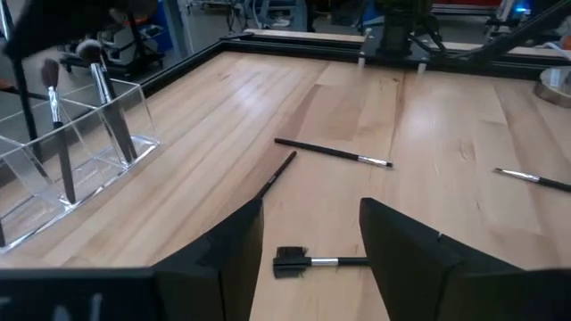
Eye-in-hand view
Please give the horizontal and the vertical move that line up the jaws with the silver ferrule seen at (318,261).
right 0.5 inches; down 3.7 inches
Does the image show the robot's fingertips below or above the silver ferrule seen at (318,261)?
above
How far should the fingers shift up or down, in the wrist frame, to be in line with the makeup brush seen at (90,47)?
up 2.7 inches
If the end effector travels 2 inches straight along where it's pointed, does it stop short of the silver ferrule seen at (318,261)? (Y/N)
Y
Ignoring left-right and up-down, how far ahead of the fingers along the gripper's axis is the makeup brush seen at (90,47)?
9.3 inches
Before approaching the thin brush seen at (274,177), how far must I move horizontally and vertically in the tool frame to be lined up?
left 1.0 inches; down 2.5 inches
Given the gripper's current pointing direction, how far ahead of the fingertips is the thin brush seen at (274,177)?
7.2 inches
